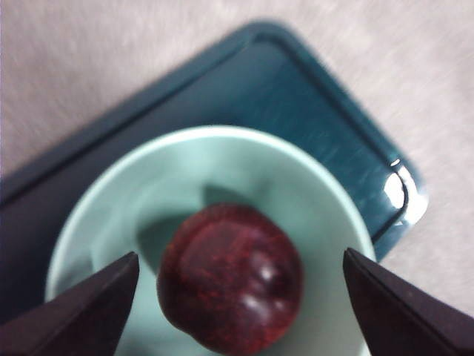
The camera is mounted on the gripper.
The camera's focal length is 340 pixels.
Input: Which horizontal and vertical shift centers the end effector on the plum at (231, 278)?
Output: 0.5 cm left and 1.0 cm down
